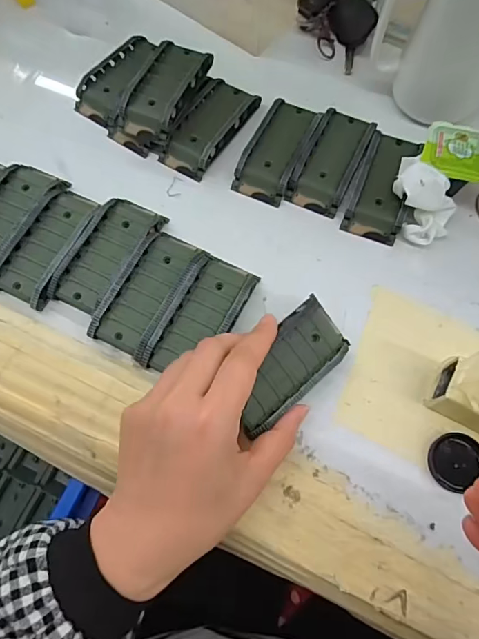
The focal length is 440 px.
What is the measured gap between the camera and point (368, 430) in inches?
11.49

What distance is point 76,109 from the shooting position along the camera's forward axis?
0.391 metres

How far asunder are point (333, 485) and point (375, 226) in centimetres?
19.2

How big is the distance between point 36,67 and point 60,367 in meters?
0.297

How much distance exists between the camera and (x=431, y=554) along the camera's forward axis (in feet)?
0.867

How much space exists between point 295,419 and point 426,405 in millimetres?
95

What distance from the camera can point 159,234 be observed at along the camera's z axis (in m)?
0.333

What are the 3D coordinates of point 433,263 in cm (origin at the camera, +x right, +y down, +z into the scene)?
(14.7, -4.2, 33.5)

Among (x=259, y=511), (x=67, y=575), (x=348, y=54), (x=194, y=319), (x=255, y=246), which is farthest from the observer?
(x=348, y=54)

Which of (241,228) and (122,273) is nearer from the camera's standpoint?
(122,273)

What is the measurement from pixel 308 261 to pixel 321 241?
0.80 inches

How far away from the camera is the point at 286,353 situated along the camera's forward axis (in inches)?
11.02

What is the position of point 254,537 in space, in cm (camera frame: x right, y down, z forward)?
(0.9, 13.3, 26.7)

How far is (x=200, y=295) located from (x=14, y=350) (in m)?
0.133

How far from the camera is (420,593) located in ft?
0.841

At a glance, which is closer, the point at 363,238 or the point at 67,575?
the point at 67,575

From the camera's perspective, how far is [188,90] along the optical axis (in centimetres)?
36.3

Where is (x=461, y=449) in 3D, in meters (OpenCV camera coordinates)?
(0.143, 0.084, 0.283)

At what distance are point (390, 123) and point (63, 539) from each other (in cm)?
39.2

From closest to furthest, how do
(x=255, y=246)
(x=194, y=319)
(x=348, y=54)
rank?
(x=194, y=319) → (x=255, y=246) → (x=348, y=54)

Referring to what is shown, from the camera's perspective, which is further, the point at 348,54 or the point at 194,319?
the point at 348,54

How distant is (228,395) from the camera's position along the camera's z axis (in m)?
0.226

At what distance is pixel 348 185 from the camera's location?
344 millimetres
